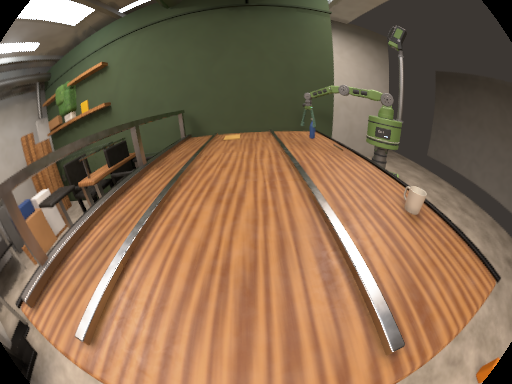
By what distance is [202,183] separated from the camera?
91.5 cm

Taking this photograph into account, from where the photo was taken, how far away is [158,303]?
1.090 ft

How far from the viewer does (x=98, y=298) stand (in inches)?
10.83

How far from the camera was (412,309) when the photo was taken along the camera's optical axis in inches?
9.77

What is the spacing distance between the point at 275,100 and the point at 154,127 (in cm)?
166.4

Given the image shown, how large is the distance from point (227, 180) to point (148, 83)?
2.070 meters

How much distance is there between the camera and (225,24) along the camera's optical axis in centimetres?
148.7

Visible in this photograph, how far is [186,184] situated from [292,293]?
30.26 inches

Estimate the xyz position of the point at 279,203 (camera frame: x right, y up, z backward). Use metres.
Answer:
(0.095, -0.046, -0.717)

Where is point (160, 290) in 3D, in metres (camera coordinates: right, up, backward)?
(-0.247, -0.254, -0.367)

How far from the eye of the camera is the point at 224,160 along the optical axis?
1.233 metres

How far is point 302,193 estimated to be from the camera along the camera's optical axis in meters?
0.780

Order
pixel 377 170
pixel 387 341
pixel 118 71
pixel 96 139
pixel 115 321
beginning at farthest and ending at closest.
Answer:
pixel 118 71
pixel 377 170
pixel 96 139
pixel 115 321
pixel 387 341

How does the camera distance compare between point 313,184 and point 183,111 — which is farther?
point 183,111

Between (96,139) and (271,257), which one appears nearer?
(271,257)

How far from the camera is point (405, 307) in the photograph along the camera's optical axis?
261mm

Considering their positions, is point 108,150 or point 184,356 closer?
point 184,356

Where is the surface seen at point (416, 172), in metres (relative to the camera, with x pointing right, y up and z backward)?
(3.717, 0.452, -2.938)

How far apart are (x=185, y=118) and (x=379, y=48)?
4566 mm

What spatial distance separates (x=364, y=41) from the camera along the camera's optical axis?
2.475 metres

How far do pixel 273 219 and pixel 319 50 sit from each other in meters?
2.304

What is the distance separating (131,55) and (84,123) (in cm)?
143.2

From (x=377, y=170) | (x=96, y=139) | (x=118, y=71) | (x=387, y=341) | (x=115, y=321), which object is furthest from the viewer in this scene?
(x=118, y=71)
